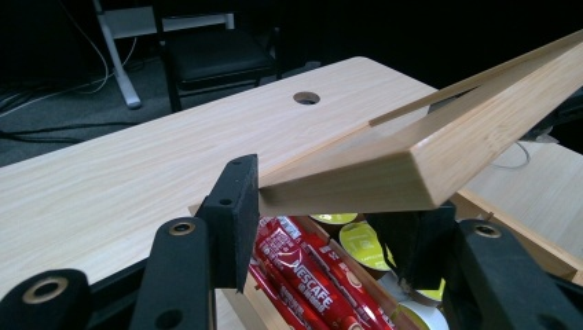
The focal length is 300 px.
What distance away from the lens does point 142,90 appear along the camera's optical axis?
179.2 cm

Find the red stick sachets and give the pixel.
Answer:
(303, 270)

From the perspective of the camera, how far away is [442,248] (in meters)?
0.077

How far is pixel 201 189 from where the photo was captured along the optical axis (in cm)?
37.4

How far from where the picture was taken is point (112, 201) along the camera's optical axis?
1.154 ft

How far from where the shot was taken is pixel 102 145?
0.427m

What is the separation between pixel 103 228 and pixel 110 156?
12.8 cm

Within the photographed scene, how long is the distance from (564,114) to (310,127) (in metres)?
0.313

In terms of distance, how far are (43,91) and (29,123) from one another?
0.315 meters

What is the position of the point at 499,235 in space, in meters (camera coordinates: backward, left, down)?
(-0.069, -0.048, 0.016)

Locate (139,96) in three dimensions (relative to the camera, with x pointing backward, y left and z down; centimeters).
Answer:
(-172.8, 88.5, -39.7)

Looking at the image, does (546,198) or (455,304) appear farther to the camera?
(546,198)

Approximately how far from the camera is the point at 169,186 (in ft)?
1.227

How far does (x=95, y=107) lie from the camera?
1.624m

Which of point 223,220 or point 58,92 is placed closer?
point 223,220

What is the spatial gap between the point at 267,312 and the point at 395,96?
1.629ft

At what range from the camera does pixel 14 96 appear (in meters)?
1.628

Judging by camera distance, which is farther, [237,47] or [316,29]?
[316,29]
